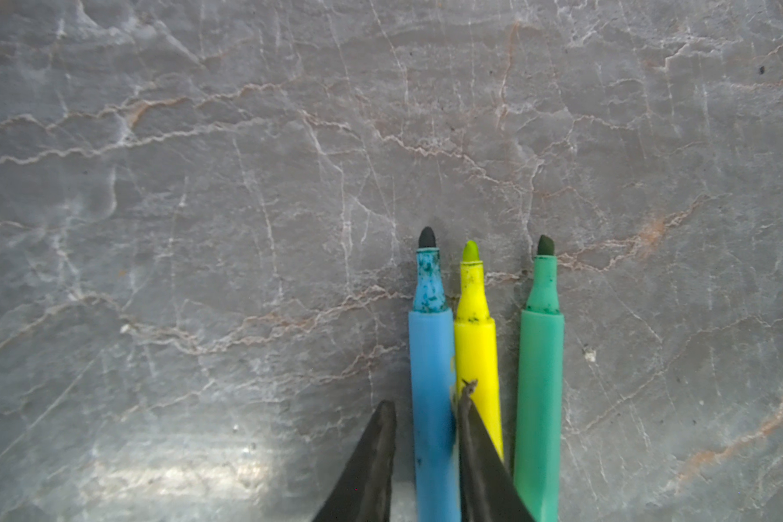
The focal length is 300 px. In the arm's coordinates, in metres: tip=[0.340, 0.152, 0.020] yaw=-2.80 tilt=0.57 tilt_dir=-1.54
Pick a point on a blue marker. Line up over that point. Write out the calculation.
Blue marker: pixel (432, 383)
Spot straight below the gripper: (421, 418)
Gap right in the picture ≈ 0.003 m
Gap up in the picture ≈ 0.012 m
Picture right, in the arm's axes = (cos(yaw), sin(yaw)) = (cos(-2.80), sin(-2.80)) = (-0.942, -0.335)
Picture up, in the arm's axes = (-sin(yaw), cos(yaw)) = (0.335, -0.942)
Move = gap right * picture right + gap up * picture up = 0.003 * (-0.942, -0.335) + 0.012 * (0.335, -0.942) = (0.001, -0.012) m
Goal = tip + move = (0.340, 0.152) + (0.001, -0.012) = (0.341, 0.140) m
Distance to move = sqrt(0.001^2 + (-0.012)^2) = 0.012 m
Lined up before moving (within 0.02 m)? 0.012 < 0.02, so yes
